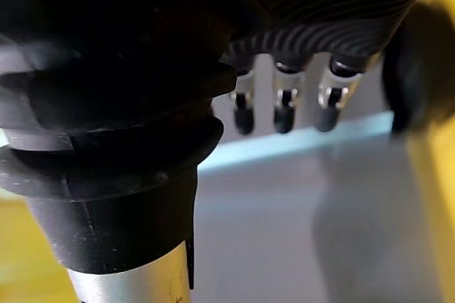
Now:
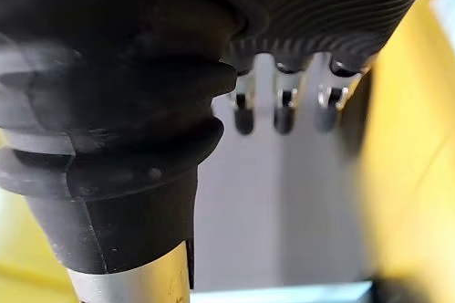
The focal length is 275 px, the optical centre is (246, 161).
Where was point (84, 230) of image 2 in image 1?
on the gripper
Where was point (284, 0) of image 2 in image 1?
on the gripper
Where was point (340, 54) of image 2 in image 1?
on the gripper
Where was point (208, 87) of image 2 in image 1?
on the gripper
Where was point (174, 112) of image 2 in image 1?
on the gripper
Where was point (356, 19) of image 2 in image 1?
on the gripper
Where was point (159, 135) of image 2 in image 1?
on the gripper
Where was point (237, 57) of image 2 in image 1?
on the gripper
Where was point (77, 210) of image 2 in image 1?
on the gripper
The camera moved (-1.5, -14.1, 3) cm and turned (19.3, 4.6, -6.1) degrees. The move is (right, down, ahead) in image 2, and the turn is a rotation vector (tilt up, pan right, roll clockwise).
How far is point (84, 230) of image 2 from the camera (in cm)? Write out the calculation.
In image 1: it moves with the camera, so can't triangulate
Depth: about 6.8 cm
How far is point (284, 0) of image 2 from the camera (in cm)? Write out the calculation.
In image 1: it moves with the camera, so can't triangulate
Depth: about 7.3 cm
